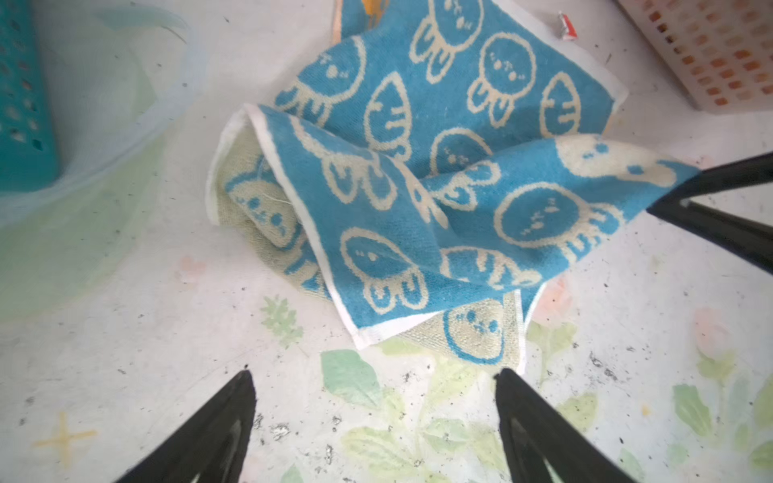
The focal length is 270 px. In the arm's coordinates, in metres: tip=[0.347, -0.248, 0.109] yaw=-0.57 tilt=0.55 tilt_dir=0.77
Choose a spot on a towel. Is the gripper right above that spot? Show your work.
Towel: at (420, 192)
Spot straight below the gripper: (357, 327)
Gap right in the image ≈ 0.039 m
Gap up in the image ≈ 0.080 m
Image right, in the arm's axes = (cos(yaw), sin(yaw)) = (cos(-0.57), sin(-0.57)) = (0.842, -0.540)
Image up, in the arm's axes = (-sin(yaw), cos(yaw)) = (0.540, 0.842)
Move = gap right · image right + gap up · image up = 0.039 · (0.842, -0.540) + 0.080 · (0.540, 0.842) = (0.076, 0.046) m
Target = tip + move = (0.347, -0.248) + (0.076, 0.046) = (0.423, -0.202) m
Distance to move = √(0.076² + 0.046²) = 0.089 m
Lined up (within 0.02 m)? 0.089 ≥ 0.02, so no
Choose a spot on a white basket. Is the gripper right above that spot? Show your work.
White basket: at (693, 39)
Spot straight below the gripper: (357, 327)
Gap right in the image ≈ 0.248 m
Gap up in the image ≈ 0.189 m
Image right, in the arm's axes = (cos(yaw), sin(yaw)) = (cos(-0.57), sin(-0.57)) = (0.842, -0.540)
Image up, in the arm's axes = (-sin(yaw), cos(yaw)) = (0.540, 0.842)
Move = gap right · image right + gap up · image up = 0.248 · (0.842, -0.540) + 0.189 · (0.540, 0.842) = (0.311, 0.025) m
Target = tip + move = (0.347, -0.248) + (0.311, 0.025) = (0.658, -0.223) m
Distance to move = √(0.311² + 0.025²) = 0.312 m
Lined up (within 0.02 m)? 0.312 ≥ 0.02, so no
